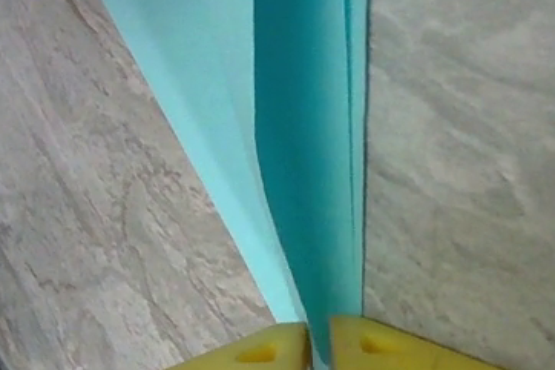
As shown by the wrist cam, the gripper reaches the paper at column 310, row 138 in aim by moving up.
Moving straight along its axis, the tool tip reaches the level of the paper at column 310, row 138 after 1 centimetre.
